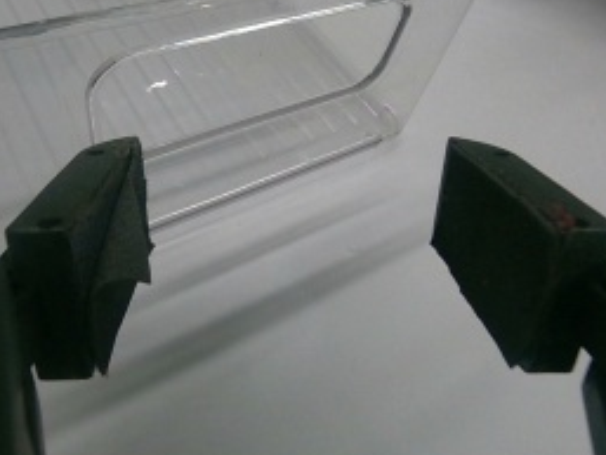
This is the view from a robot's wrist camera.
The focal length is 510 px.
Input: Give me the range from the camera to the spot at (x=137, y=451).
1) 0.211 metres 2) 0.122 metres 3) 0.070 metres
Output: 2
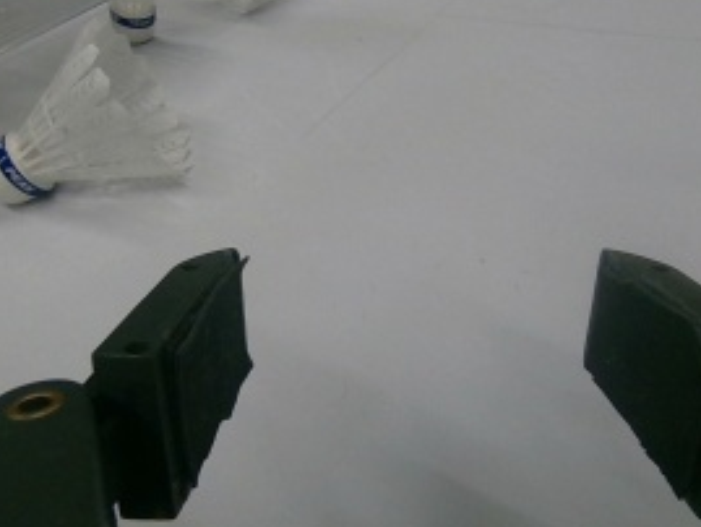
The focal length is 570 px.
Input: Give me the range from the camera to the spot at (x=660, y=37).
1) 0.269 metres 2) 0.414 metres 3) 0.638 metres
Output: 1
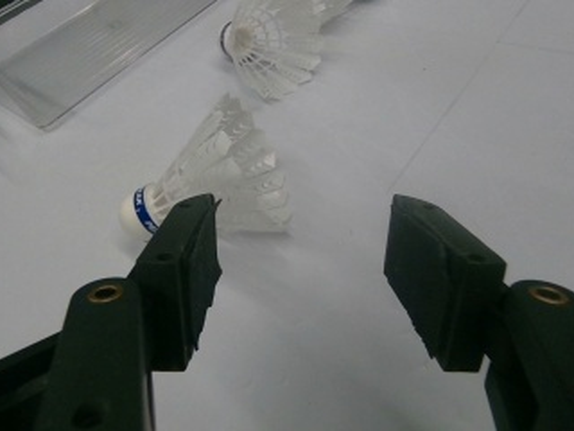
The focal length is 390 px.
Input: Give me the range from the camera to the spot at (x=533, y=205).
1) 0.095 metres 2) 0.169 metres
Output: 2
